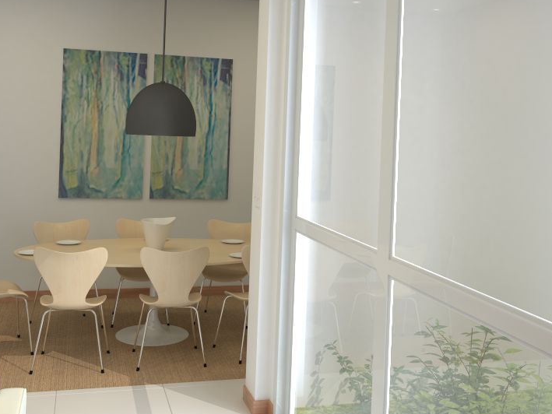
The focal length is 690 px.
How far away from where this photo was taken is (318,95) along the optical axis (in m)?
3.75

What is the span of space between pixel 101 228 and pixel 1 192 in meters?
1.03

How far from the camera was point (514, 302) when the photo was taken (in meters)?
2.08

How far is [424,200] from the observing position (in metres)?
2.60

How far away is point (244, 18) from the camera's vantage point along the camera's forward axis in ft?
23.8

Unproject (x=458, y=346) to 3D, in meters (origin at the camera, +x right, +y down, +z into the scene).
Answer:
(0.62, 0.47, 2.39)

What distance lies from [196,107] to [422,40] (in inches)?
190

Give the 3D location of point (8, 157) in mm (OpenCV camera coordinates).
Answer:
(-2633, -489, 6788)

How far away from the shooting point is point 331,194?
3.57 metres

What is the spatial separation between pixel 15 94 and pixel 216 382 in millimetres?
3621

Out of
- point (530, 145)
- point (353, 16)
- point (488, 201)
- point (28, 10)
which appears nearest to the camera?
point (530, 145)

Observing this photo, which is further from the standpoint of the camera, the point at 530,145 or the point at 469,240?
the point at 469,240

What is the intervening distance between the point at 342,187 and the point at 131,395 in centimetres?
225

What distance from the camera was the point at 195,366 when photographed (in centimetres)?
531

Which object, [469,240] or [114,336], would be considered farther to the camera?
[114,336]

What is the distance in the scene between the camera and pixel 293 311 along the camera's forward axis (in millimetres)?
4172

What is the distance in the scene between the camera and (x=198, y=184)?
7.31m

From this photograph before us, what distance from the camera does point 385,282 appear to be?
9.55ft

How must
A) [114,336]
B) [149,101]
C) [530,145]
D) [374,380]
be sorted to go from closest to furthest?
[530,145] → [374,380] → [149,101] → [114,336]

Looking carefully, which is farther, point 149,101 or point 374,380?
point 149,101

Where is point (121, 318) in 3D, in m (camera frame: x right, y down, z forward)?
(-1.42, 1.02, 6.50)

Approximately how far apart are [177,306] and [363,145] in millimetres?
2574

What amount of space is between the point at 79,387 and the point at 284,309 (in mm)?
1599
